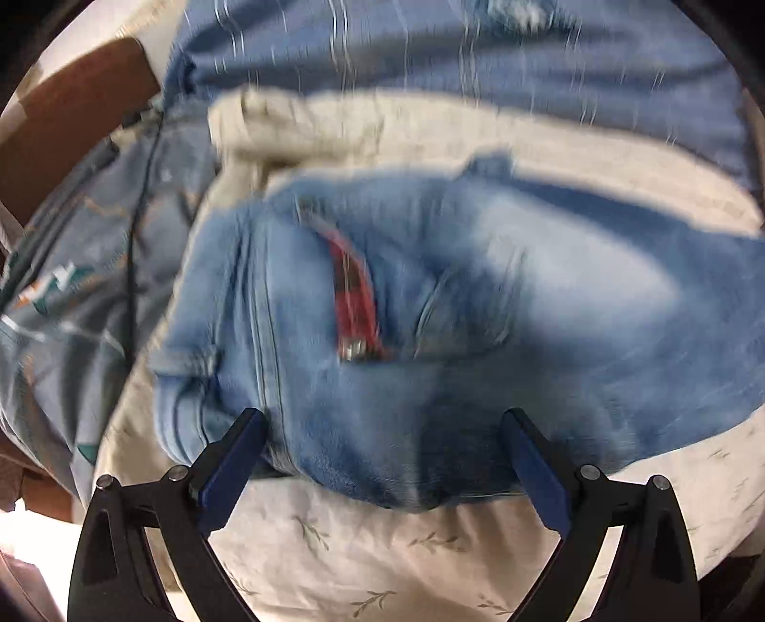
The span of the red tag from edge to edge is 1.7 cm.
The scene depth at the jeans is 12.2 cm.
